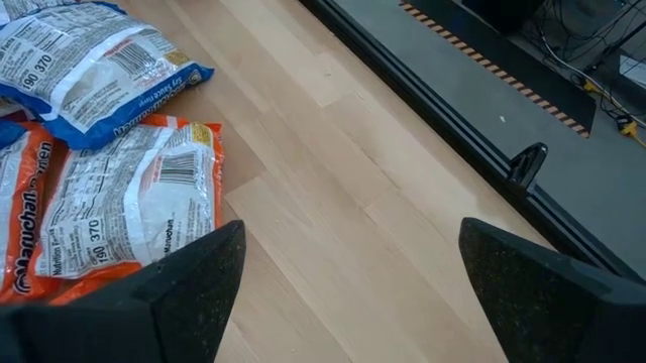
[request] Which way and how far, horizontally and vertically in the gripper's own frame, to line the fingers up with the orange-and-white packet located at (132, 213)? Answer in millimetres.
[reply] left by 122 mm, down by 30 mm
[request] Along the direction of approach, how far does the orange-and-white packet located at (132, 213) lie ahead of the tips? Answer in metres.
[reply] ~0.075 m
